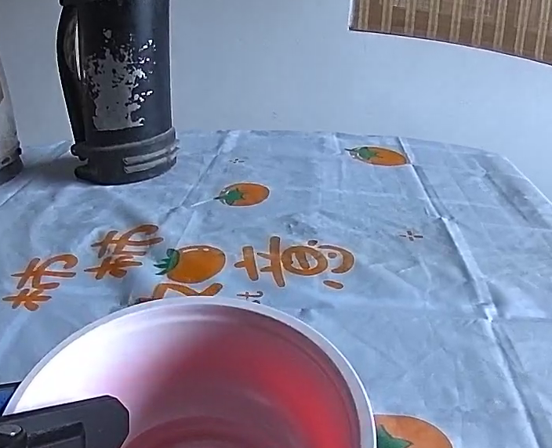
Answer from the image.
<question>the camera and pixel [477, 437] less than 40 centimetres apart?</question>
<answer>Yep</answer>
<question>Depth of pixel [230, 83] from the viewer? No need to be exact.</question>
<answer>Close to 178 centimetres.</answer>
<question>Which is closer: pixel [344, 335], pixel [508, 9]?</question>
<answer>Going with pixel [344, 335].</answer>
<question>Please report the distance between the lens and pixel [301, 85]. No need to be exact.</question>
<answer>Roughly 176 centimetres from the viewpoint.</answer>
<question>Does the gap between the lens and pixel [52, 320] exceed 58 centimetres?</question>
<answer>Nope</answer>
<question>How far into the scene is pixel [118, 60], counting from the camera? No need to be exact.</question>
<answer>49 centimetres.</answer>
